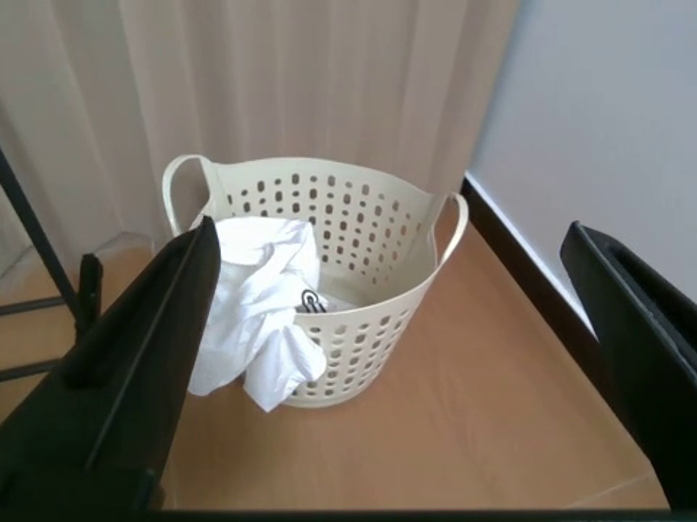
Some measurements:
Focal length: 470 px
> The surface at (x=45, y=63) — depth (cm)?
81.6
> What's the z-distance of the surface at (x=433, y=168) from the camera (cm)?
124.1
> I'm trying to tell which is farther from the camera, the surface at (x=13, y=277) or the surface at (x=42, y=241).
surface at (x=13, y=277)
